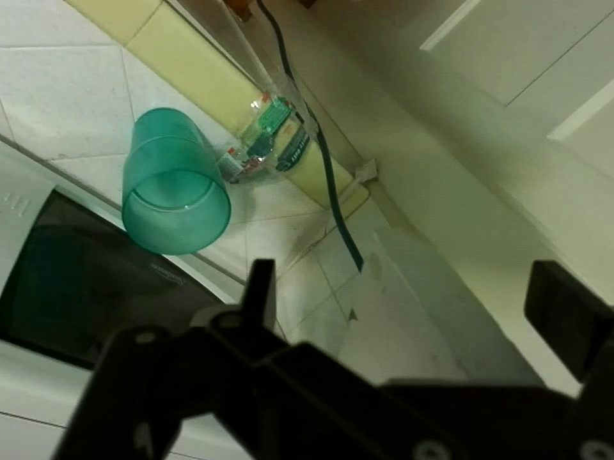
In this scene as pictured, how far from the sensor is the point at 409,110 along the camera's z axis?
0.73 metres

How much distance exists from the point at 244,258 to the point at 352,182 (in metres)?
0.17

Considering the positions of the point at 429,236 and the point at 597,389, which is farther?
the point at 429,236

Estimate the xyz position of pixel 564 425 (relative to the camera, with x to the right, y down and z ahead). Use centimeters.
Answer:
(4.2, 3.2, 7.6)

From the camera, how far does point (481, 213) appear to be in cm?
55.3

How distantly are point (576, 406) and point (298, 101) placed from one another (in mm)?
477

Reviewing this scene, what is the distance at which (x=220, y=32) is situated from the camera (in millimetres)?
485

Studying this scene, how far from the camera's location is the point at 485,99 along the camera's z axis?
73.9cm

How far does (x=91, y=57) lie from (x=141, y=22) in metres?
0.06

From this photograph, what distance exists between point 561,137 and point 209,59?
46.8cm

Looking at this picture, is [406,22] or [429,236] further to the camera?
[406,22]

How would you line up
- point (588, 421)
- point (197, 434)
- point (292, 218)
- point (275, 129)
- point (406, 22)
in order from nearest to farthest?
point (588, 421) → point (197, 434) → point (275, 129) → point (292, 218) → point (406, 22)

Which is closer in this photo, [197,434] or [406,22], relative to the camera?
[197,434]

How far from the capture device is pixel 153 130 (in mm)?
442

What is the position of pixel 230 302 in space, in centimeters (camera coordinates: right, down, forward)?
(-9.4, 8.9, 57.5)

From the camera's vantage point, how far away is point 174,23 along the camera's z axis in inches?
16.52

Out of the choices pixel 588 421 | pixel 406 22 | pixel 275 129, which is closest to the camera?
pixel 588 421

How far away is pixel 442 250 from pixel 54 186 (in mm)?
416

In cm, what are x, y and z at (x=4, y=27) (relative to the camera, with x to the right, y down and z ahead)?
(-25.0, -16.8, 39.1)

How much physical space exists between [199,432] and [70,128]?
30.8 centimetres

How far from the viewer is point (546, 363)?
427 mm

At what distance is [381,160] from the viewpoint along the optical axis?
0.70m

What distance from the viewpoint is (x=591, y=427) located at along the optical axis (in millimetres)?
74
